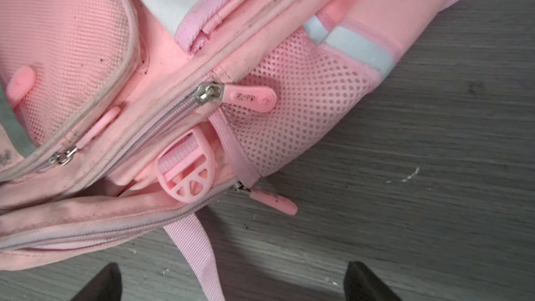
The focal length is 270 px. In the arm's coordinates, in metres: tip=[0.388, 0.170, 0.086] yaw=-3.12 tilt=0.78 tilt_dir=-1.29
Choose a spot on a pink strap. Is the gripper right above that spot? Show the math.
Pink strap: at (187, 234)
Where the gripper would land: (264, 246)
Gap right in the image ≈ -0.046 m
Gap up in the image ≈ 0.007 m
Image right, in the arm's axes = (cos(yaw), sin(yaw)) = (cos(-3.12), sin(-3.12)) = (-1.000, -0.022)
Image up, in the arm's axes = (-sin(yaw), cos(yaw)) = (0.022, -1.000)
Move = gap right × image right + gap up × image up = -0.046 × (-1.000, -0.022) + 0.007 × (0.022, -1.000) = (0.046, -0.006) m
Goal = tip + move = (0.388, 0.170) + (0.046, -0.006) = (0.434, 0.164) m
Distance to move = √(0.046² + (-0.006)²) = 0.046 m
Lined up (within 0.02 m)? 0.046 ≥ 0.02, so no
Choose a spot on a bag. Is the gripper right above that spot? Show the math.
Bag: at (139, 36)
Where the gripper would land: (264, 246)
Gap right in the image ≈ -0.055 m
Gap up in the image ≈ 0.105 m
Image right, in the arm's axes = (cos(yaw), sin(yaw)) = (cos(-3.12), sin(-3.12)) = (-1.000, -0.022)
Image up, in the arm's axes = (-sin(yaw), cos(yaw)) = (0.022, -1.000)
Move = gap right × image right + gap up × image up = -0.055 × (-1.000, -0.022) + 0.105 × (0.022, -1.000) = (0.057, -0.104) m
Goal = tip + move = (0.388, 0.170) + (0.057, -0.104) = (0.445, 0.066) m
Distance to move = √(0.057² + (-0.104)²) = 0.119 m
Lined up (within 0.02 m)? 0.119 ≥ 0.02, so no
